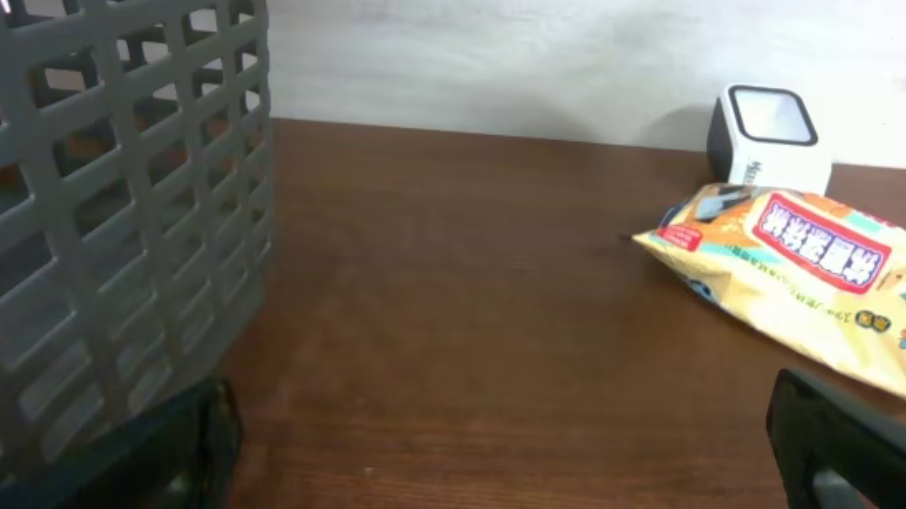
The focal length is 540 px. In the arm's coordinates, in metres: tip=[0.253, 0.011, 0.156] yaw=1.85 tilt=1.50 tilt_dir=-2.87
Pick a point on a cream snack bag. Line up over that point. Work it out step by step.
Cream snack bag: at (815, 270)
Where the gripper would land: below the picture
Error right in the picture ~ 0.212 m
Error up in the picture ~ 0.219 m
Picture right, in the arm's axes = (cos(yaw), sin(yaw)) = (cos(1.85), sin(1.85)) = (-0.276, 0.961)
Picture up, in the arm's axes = (-sin(yaw), cos(yaw)) = (-0.961, -0.276)
Move = error right * picture right + error up * picture up = 0.212 * (-0.276, 0.961) + 0.219 * (-0.961, -0.276) = (-0.269, 0.143) m
New position = tip + move = (0.253, 0.011) + (-0.269, 0.143) = (-0.016, 0.154) m
Length of the move = sqrt((-0.269)**2 + 0.143**2) = 0.305 m
Lined up already (within 0.02 m)? 0.305 >= 0.02, so no
